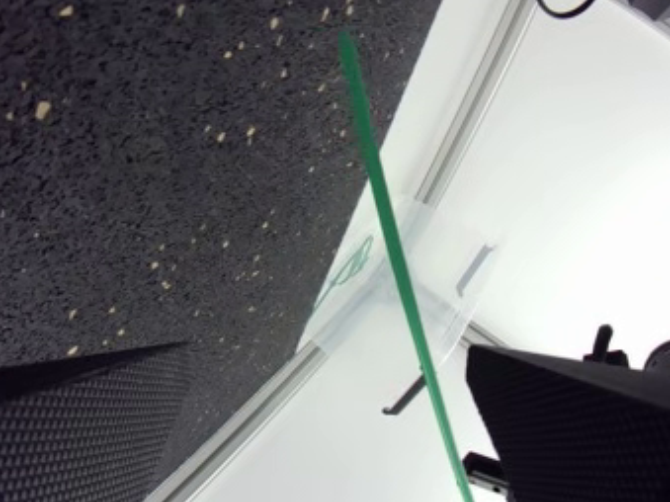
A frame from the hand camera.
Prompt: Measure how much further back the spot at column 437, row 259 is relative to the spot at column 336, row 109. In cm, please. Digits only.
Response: 32.3

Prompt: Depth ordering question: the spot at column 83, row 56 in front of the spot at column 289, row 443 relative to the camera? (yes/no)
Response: Yes.

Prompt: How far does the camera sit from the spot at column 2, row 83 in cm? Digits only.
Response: 9.0

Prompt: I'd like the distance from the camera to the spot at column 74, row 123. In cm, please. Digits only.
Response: 12.1

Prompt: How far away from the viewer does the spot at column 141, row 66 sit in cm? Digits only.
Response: 13.2

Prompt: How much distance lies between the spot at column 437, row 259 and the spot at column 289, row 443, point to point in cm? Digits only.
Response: 36.7

